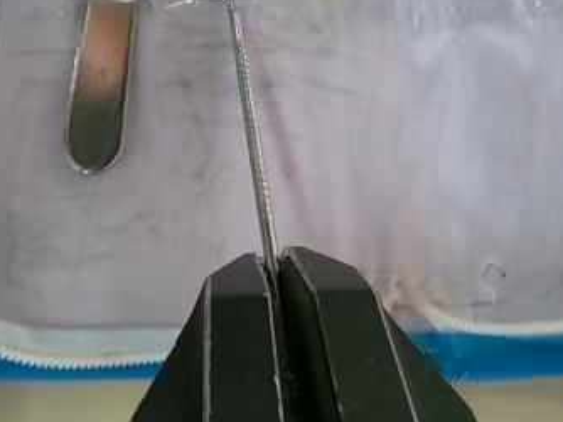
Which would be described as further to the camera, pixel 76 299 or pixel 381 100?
pixel 381 100

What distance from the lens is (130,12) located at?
0.14 metres

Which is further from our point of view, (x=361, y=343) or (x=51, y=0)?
(x=51, y=0)

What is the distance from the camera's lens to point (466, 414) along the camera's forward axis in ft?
0.22

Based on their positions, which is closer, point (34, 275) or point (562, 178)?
point (34, 275)

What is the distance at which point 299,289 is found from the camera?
84 mm

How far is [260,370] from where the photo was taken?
66 mm

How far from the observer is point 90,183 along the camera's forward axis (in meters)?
0.13

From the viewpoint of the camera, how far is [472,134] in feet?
0.51

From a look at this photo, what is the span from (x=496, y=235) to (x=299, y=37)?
6.1 centimetres

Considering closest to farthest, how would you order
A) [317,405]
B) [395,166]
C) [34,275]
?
[317,405] < [34,275] < [395,166]

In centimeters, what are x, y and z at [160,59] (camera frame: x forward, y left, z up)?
(14.1, 2.6, 3.2)

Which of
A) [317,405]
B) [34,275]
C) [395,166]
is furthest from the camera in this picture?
[395,166]

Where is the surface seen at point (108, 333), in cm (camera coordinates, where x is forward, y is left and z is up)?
(12.2, 3.3, -2.3)

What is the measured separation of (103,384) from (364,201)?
65 millimetres

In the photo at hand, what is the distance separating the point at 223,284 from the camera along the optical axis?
82mm

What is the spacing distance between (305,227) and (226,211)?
0.02 metres

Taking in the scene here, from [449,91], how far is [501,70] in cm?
1.5

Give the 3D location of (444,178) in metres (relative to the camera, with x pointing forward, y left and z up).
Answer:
(0.149, -0.035, 0.007)

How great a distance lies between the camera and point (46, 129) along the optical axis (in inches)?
5.13

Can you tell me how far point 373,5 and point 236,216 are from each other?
6.3 centimetres

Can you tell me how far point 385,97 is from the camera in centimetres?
15.2

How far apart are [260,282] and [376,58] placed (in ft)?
0.29
